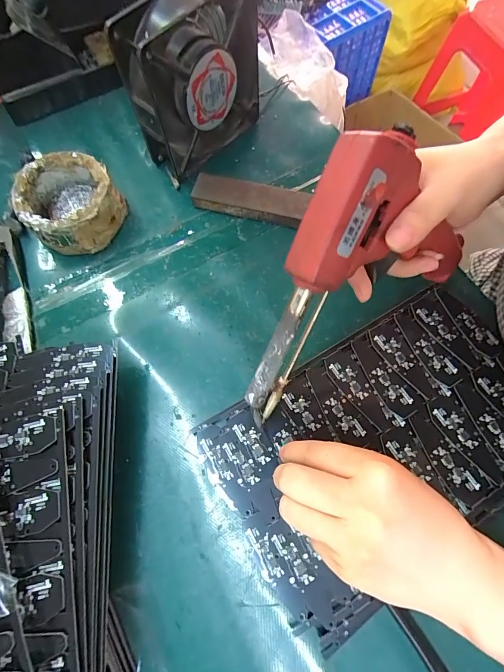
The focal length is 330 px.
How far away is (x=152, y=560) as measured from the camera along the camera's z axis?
0.229 meters

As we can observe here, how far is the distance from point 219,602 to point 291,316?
195mm

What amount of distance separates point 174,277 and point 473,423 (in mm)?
267

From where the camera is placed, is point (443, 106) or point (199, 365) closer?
point (199, 365)

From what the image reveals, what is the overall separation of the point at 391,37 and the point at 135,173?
4.148 ft

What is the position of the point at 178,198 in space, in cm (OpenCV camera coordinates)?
(-7.2, -13.6, 33.4)

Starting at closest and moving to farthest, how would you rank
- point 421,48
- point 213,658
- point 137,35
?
point 213,658 < point 137,35 < point 421,48

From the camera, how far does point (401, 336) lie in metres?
0.267

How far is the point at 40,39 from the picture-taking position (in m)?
0.330

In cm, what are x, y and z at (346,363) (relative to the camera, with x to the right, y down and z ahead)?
(7.4, 2.2, 26.1)

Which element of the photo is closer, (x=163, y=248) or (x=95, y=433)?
(x=95, y=433)

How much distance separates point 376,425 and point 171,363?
169mm

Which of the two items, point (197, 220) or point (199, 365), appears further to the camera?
point (197, 220)

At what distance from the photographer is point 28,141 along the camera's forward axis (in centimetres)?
36.8

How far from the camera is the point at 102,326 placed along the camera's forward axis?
0.947ft

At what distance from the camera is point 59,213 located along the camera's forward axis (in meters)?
0.328

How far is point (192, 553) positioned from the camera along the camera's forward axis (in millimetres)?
230

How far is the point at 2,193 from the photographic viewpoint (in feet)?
1.152

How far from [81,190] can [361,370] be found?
314 mm

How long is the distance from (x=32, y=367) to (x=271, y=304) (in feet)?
0.619

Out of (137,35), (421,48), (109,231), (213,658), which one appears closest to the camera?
(213,658)

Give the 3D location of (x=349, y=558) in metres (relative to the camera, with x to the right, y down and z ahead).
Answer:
(0.047, 0.109, 0.160)

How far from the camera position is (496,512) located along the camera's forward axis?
222mm
